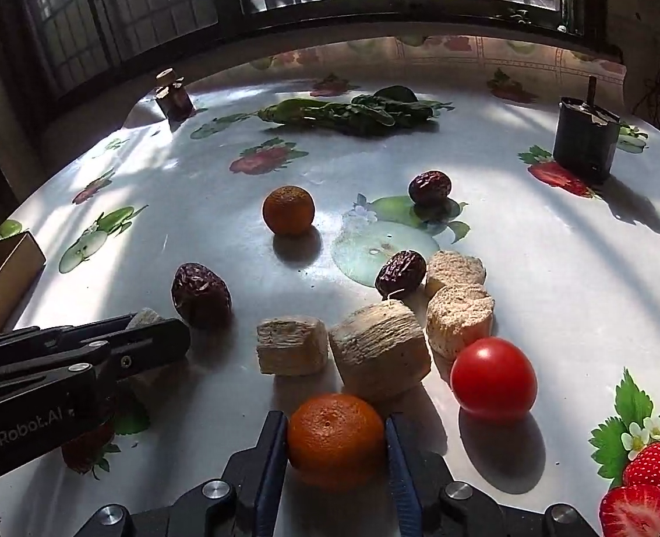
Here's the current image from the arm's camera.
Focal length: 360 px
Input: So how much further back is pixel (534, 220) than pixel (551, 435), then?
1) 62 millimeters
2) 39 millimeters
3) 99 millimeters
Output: 3) 99 millimeters
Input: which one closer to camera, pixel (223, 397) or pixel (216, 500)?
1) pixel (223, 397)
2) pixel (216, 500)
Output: 2) pixel (216, 500)
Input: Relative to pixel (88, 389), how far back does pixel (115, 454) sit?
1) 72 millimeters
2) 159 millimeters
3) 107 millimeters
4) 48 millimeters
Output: 4) 48 millimeters
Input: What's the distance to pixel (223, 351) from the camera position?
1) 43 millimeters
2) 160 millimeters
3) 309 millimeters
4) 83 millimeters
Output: 2) 160 millimeters
